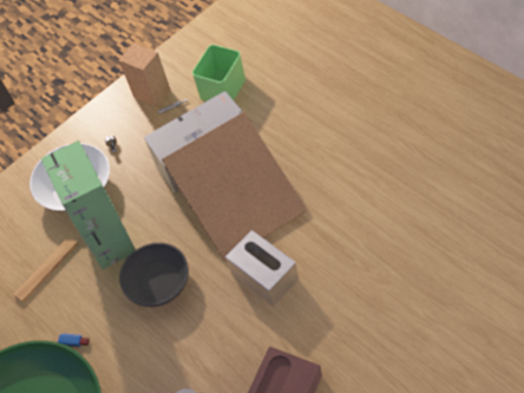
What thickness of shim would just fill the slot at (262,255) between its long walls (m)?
About 0.017 meters
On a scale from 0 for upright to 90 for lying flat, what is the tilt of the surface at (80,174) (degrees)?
About 90 deg
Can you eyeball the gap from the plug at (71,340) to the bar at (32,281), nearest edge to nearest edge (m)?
About 0.082 meters
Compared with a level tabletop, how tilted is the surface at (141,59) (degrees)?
About 1 deg
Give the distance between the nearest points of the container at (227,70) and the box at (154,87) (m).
About 0.050 meters
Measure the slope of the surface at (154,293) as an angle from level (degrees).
About 0 deg
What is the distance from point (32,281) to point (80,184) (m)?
About 0.206 meters
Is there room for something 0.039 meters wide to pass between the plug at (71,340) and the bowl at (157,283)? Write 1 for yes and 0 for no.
1
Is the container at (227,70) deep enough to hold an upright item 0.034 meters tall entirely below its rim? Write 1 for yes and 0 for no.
1
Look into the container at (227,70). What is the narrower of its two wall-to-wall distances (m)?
About 0.054 meters
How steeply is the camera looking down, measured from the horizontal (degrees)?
About 56 deg
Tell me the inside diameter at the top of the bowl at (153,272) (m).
About 0.089 meters
